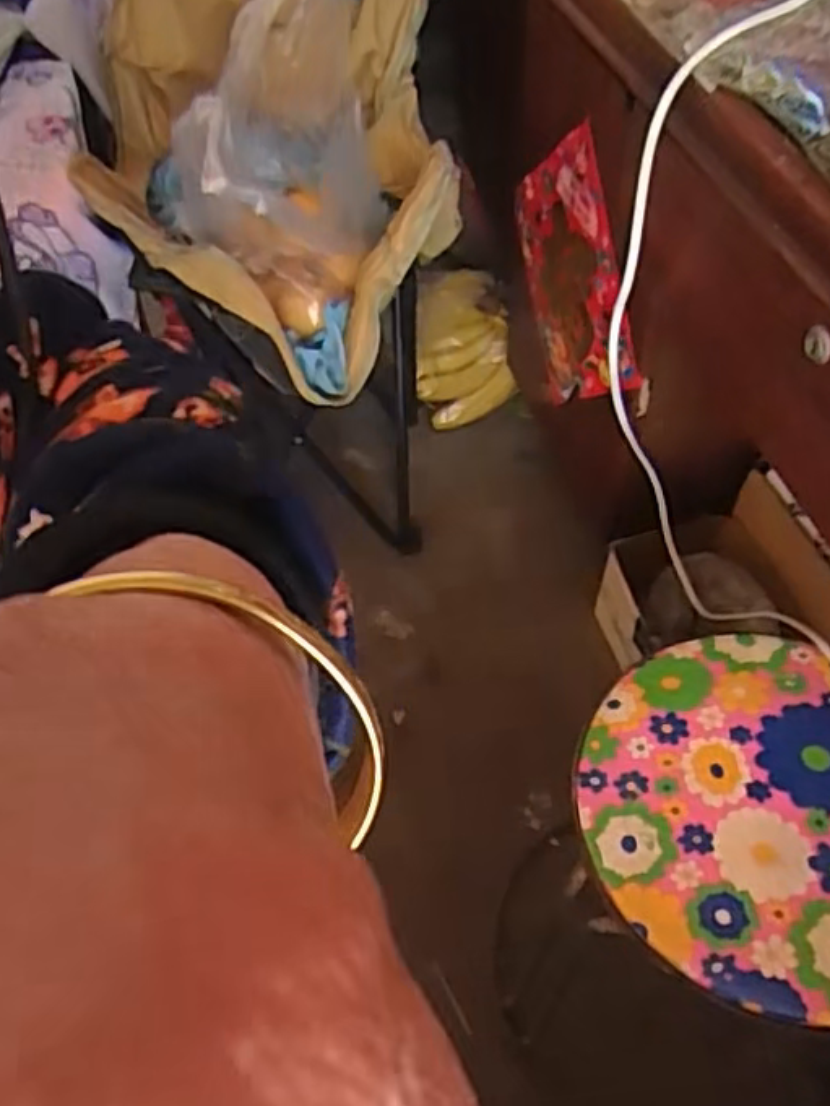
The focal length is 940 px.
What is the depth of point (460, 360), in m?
1.444
